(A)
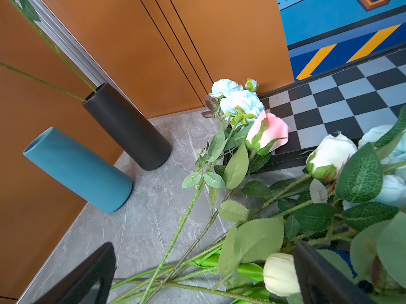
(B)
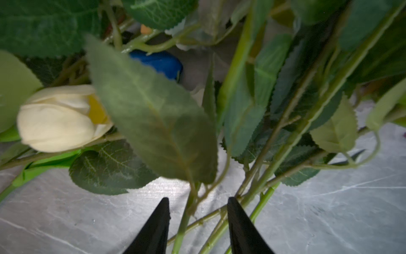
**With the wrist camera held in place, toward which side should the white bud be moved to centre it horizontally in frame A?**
Left.

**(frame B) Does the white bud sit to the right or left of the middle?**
Left.

